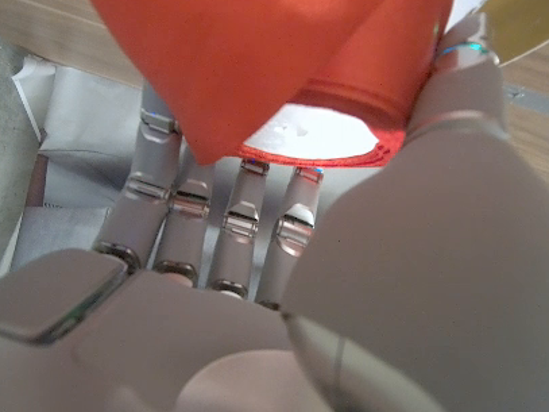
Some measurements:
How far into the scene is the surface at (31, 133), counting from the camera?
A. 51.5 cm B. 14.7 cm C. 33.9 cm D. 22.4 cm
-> A. 51.5 cm
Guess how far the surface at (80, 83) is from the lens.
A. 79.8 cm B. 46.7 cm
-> B. 46.7 cm
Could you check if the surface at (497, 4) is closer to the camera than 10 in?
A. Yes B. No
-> A. Yes
